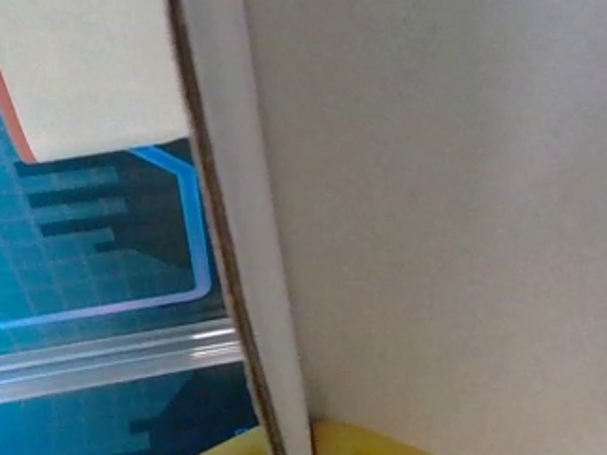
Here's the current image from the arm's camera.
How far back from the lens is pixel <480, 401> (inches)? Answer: Approx. 4.0 inches
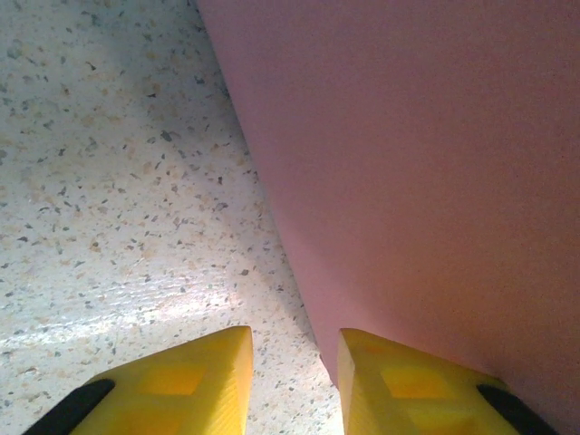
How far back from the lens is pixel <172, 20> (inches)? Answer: Approx. 5.2 inches
